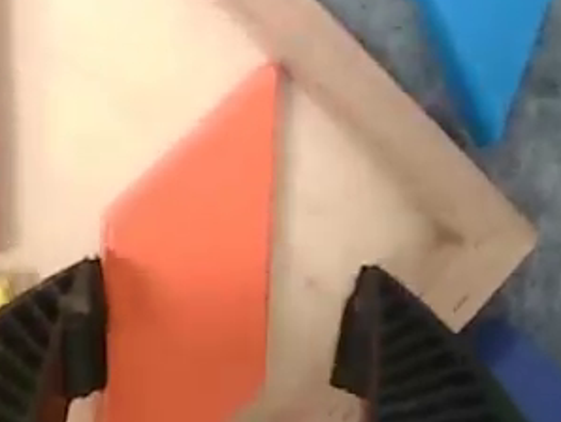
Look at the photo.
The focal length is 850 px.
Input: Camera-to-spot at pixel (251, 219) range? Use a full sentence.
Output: The depth at the spot at pixel (251, 219) is 0.134 metres.
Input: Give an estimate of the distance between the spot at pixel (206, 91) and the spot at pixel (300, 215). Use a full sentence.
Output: The straight-line distance between the spot at pixel (206, 91) and the spot at pixel (300, 215) is 0.025 metres.
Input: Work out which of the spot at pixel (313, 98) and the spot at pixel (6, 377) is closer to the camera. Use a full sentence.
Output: Checking the spot at pixel (313, 98) against the spot at pixel (6, 377), the one with less depth is the spot at pixel (6, 377).
